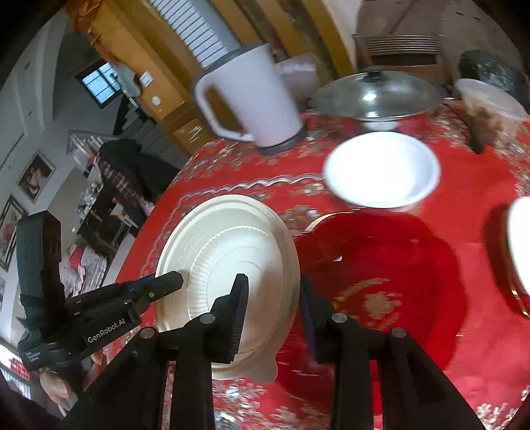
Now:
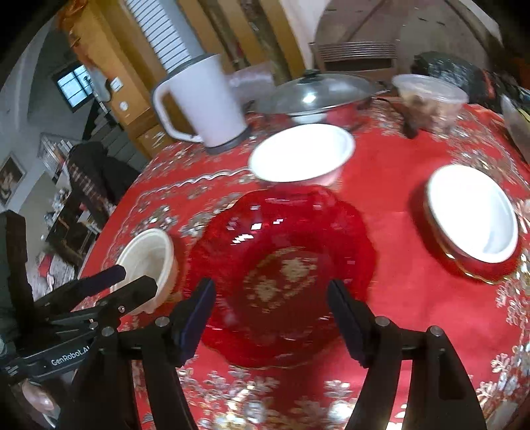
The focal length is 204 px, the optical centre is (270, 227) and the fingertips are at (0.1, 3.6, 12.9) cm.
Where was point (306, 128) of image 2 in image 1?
[381, 137]
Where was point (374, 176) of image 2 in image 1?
[447, 198]
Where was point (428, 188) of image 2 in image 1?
[508, 220]
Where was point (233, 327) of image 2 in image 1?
[303, 362]
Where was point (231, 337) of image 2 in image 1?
[302, 372]
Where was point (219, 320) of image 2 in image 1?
[288, 353]
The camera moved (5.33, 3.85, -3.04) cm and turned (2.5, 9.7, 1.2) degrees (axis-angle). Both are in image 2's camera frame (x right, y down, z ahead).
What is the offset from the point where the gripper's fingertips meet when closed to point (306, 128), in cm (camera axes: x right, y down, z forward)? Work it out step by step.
In image 1: (381, 137)
Lens distortion: too large to triangulate
Depth ≈ 29.7 cm
Right of the camera ≈ 5.8 cm
Down from the camera ≈ -16.0 cm
Offset = (right, down, depth) - fingertips = (5.8, -16.0, 29.7) - (0.1, 3.6, 12.9) = (5.7, -19.6, 16.8) cm
If I closed now, would that point be between the fingertips? no
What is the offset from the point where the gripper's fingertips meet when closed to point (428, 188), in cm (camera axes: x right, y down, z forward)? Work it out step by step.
In image 1: (508, 220)
Lens distortion: too large to triangulate
Depth ≈ 16.1 cm
Right of the camera ≈ 16.4 cm
Down from the camera ≈ -4.1 cm
Offset = (right, down, depth) - fingertips = (16.4, -4.1, 16.1) - (0.1, 3.6, 12.9) = (16.3, -7.7, 3.2) cm
If I closed now, would that point be between the fingertips? no
